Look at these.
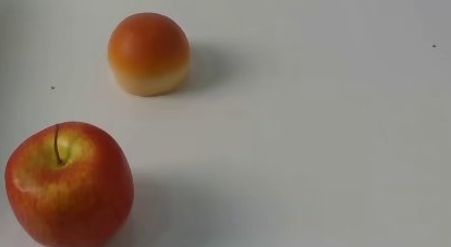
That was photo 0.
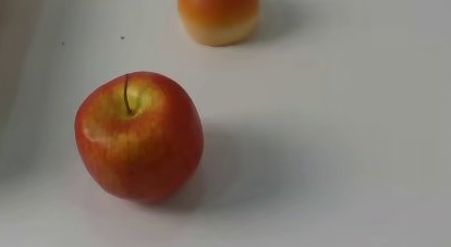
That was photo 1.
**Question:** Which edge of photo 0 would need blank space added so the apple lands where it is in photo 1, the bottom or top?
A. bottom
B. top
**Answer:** A

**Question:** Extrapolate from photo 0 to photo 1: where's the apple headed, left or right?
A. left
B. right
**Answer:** B

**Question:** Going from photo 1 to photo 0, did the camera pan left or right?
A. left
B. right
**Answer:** B

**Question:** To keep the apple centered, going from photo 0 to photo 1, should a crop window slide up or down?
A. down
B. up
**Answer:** B

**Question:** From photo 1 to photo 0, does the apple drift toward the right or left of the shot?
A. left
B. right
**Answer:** A

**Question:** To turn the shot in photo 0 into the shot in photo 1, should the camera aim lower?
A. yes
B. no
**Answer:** A

